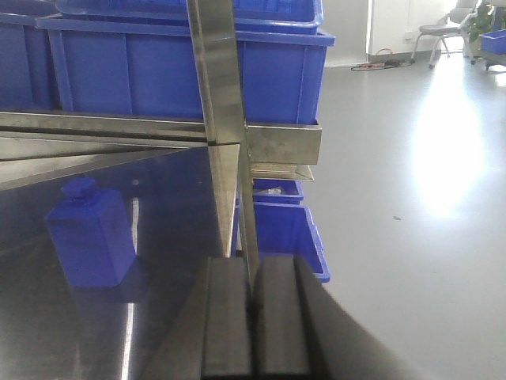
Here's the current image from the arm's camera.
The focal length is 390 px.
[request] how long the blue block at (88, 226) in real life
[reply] It comes to about 9.0 centimetres.
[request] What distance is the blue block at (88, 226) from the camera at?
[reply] 31.2 centimetres.
